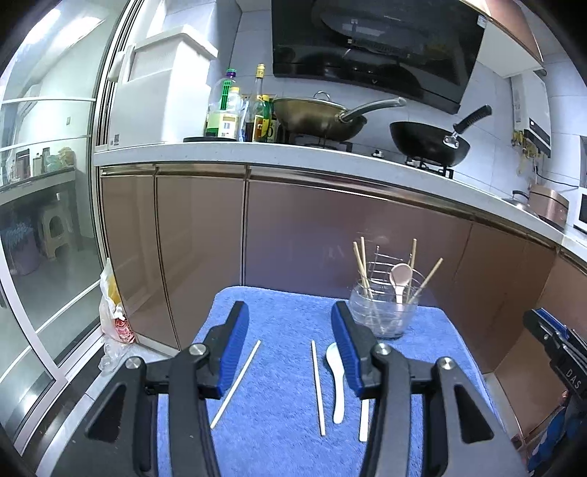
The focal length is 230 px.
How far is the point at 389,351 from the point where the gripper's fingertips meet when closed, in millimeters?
69

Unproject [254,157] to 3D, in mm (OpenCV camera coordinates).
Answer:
(-75, -181, 430)

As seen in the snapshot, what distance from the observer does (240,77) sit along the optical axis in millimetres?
823

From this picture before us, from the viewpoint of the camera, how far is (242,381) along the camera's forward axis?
0.29 metres

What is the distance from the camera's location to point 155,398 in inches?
2.41

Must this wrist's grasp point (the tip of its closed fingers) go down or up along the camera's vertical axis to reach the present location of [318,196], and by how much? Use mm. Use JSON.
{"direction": "up", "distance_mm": 137}

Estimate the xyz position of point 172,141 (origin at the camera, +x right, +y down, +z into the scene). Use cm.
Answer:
(-29.9, -26.7, 46.9)

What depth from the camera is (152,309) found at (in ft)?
2.12

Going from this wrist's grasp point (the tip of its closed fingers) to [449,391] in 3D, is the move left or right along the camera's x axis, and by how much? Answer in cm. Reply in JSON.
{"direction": "right", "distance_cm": 5.3}

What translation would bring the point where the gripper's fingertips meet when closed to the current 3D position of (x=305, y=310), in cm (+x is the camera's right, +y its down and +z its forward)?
(3.2, 10.5, 34.7)

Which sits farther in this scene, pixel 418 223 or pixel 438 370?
pixel 418 223

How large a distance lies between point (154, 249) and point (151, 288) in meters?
0.15

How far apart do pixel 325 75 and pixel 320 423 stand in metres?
1.09

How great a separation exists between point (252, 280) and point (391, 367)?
19.62 inches

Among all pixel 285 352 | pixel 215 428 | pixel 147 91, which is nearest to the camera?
pixel 215 428

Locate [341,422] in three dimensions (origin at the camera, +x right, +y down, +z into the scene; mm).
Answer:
(71, 244, 236)

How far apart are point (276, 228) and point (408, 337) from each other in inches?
14.75

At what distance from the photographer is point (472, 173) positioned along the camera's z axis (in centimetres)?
83.0

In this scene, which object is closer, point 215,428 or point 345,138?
point 215,428

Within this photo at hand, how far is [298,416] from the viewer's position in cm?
24.6

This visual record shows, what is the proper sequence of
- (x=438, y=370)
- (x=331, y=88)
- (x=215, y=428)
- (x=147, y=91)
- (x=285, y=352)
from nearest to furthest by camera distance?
(x=438, y=370) < (x=215, y=428) < (x=285, y=352) < (x=147, y=91) < (x=331, y=88)

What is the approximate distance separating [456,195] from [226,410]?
592 mm

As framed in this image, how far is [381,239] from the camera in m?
0.47

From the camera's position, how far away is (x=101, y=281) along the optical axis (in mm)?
628

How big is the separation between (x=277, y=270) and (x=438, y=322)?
1.402ft

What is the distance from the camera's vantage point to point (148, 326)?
0.69 m
